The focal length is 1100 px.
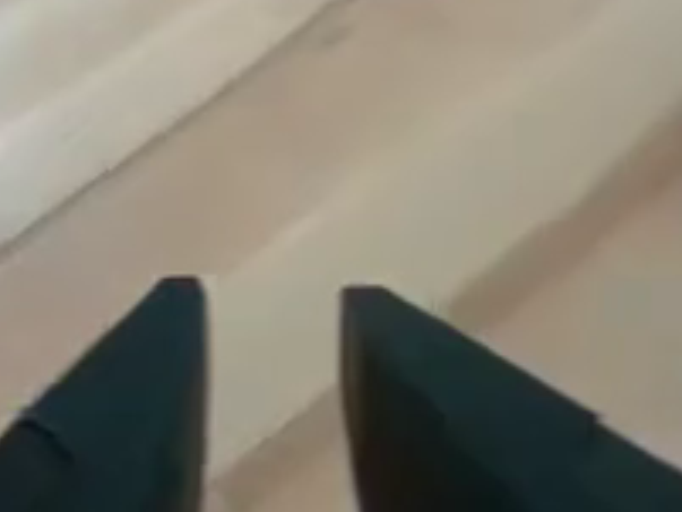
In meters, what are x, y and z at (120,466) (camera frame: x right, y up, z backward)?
(-0.014, -0.013, -0.070)

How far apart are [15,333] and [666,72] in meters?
0.195

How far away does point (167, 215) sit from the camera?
303 mm

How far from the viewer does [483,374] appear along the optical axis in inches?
3.46

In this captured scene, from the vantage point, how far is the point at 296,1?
1.137 ft

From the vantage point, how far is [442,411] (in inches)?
3.18

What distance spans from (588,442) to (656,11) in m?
0.284

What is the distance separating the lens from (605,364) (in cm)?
27.5

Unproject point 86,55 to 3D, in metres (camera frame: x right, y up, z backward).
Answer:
(-0.081, 0.063, -0.339)

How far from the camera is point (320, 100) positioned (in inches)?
12.78

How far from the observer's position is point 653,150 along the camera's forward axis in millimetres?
309

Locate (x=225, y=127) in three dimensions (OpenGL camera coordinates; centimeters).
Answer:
(-3.4, 3.8, -32.0)

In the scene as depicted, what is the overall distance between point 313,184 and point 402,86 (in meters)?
0.043

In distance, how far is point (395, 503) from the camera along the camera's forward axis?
9.2cm

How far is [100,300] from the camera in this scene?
0.951 feet

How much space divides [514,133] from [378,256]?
0.055 m
